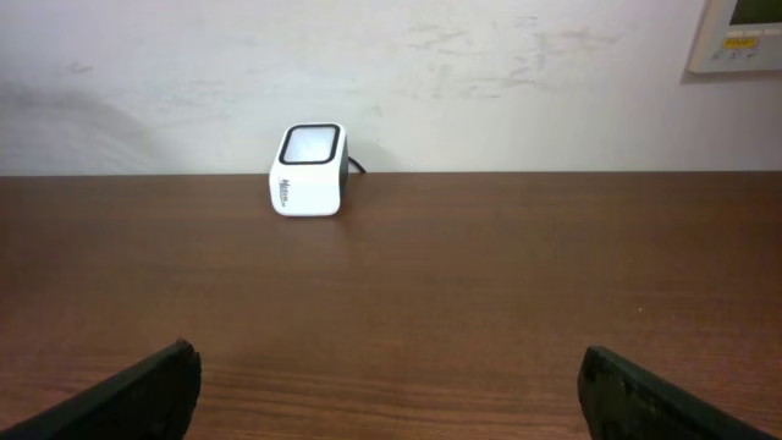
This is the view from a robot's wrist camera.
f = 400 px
- What lateral offset do the fingertips have to make up to be aligned with the scanner? Tell me briefly.
- About 10.1 centimetres to the left.
- How far must the jaws travel forward to reach the level of the scanner? Tell me briefly.
- Around 40.4 centimetres to go.
